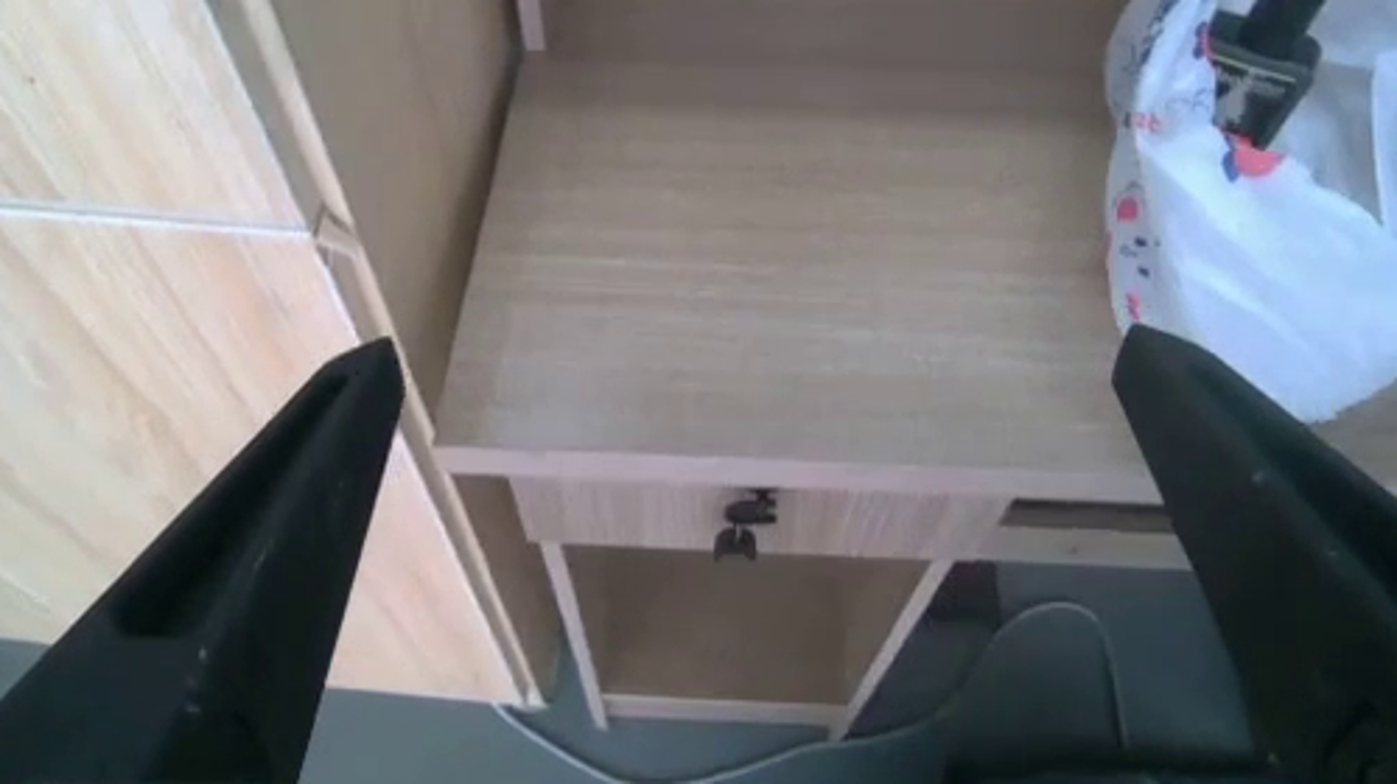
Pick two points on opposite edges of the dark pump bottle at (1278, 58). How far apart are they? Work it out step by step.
Actual size ≈ 5.6 cm
Edge pixels: (1210, 50), (1316, 63)
Apparent size = √((1316 − 1210)² + (63 − 50)²) = 107 px
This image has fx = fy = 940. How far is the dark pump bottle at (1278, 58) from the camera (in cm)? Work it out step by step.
Distance = focal length × actual size / apparent size = 940 × 5.6 / 107 = 49.2 cm
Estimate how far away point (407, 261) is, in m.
0.516
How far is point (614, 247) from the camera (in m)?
0.563
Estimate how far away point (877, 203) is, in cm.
58.9
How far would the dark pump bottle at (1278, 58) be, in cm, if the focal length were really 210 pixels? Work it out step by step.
Distance = focal length × actual size / apparent size = 210 × 5.6 / 107 = 11.0 cm
